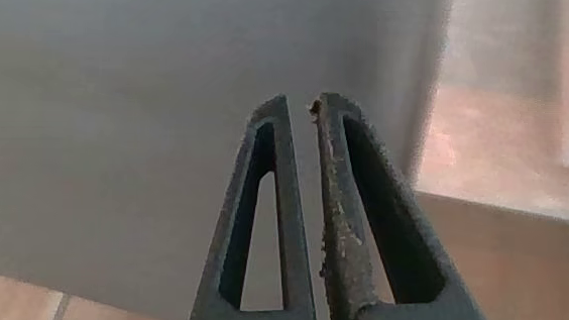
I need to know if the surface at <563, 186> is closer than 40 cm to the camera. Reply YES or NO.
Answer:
NO
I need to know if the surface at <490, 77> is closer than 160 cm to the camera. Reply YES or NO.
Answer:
YES
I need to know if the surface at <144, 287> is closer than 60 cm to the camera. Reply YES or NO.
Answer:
YES
